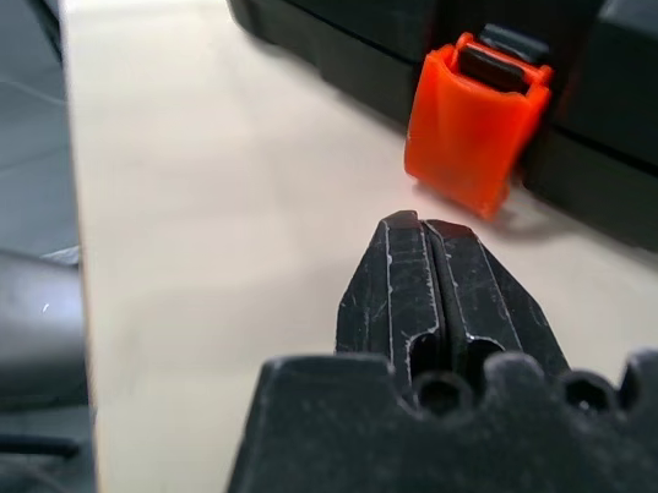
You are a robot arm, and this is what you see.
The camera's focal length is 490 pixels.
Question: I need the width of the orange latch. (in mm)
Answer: 28 millimetres

